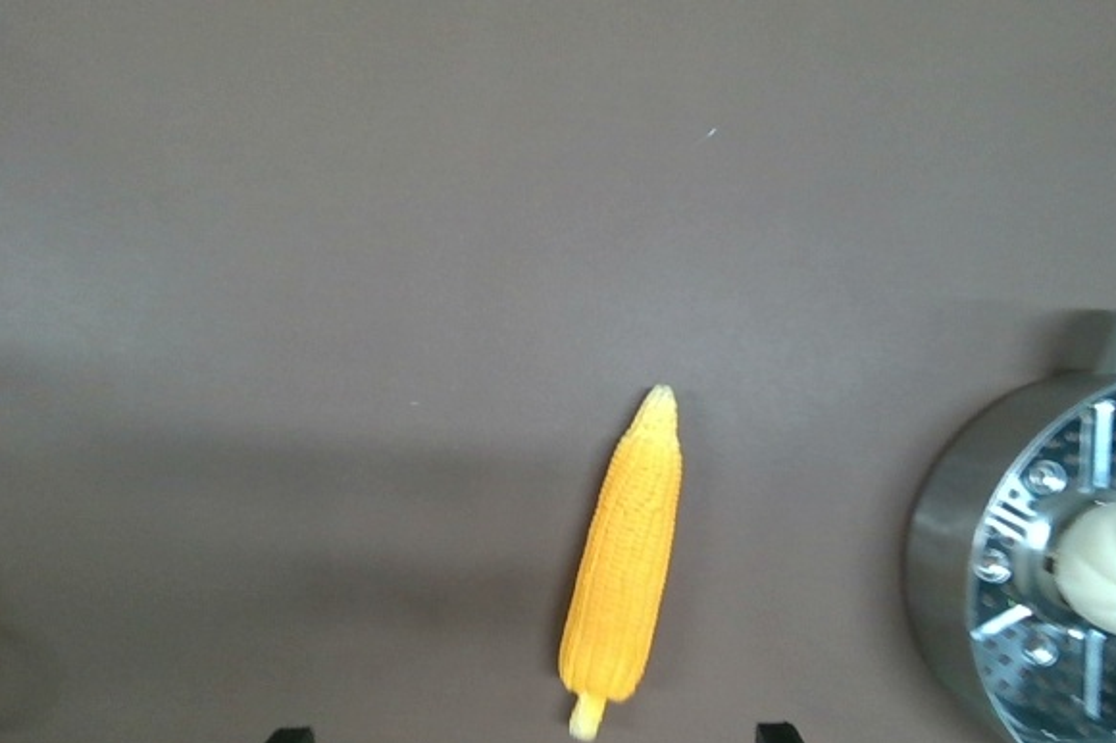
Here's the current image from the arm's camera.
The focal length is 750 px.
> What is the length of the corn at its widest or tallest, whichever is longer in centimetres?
20.4
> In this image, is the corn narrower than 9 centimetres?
yes
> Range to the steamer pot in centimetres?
38.4
